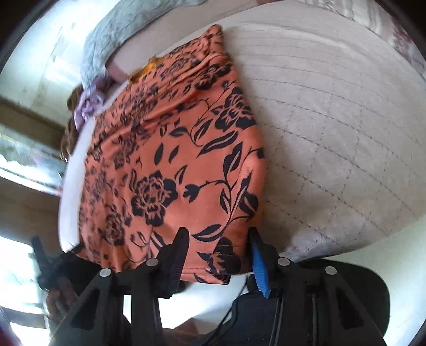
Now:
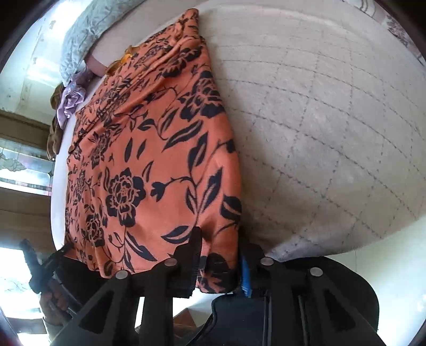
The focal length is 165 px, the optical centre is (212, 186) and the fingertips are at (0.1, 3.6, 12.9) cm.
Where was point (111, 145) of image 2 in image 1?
[139, 149]
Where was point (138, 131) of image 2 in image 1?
[169, 137]
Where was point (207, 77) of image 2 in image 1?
[239, 93]
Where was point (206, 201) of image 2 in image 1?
[239, 202]
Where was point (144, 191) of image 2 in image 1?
[177, 192]
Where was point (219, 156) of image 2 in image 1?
[252, 162]
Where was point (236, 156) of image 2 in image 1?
[267, 163]
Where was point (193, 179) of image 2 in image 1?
[228, 183]
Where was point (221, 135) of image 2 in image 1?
[254, 145]
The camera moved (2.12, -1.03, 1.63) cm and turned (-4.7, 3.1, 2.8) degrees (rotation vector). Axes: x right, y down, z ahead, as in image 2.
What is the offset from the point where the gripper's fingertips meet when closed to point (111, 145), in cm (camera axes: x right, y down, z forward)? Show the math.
Match in image 1: (139, 149)
Lens distortion: too large to triangulate
Depth by eye ≈ 21.9 cm
Right of the camera ≈ -15.8 cm
Down from the camera ≈ -6.3 cm
Offset = (right, down, depth) - fingertips = (-15.8, -6.3, 21.9) - (0.1, 3.6, 12.9) = (-15.9, -9.9, 9.0) cm
Between the fingers? no
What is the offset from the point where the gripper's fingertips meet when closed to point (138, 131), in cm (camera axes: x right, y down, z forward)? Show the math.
Match in image 1: (169, 137)
Lens distortion: too large to triangulate
Depth by eye ≈ 18.8 cm
Right of the camera ≈ -9.5 cm
Down from the camera ≈ -7.0 cm
Offset = (right, down, depth) - fingertips = (-9.5, -7.0, 18.8) - (0.1, 3.6, 12.9) = (-9.6, -10.6, 5.9) cm
Between the fingers? no
